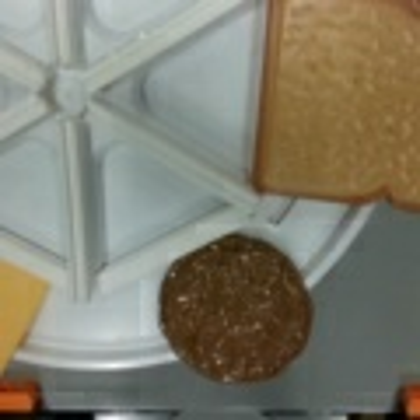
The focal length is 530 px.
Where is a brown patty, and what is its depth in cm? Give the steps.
Position in the image: (236, 320)
Edges: (162, 308), (309, 308)
Span in pixels = 309 − 162 = 147 px
Real span ≈ 6.9 cm
Depth = focal length × real span / span in pixels = 530 × 6.9 / 147 = 24.9 cm
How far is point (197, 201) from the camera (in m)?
0.239
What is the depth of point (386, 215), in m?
0.328
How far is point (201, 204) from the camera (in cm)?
23.9
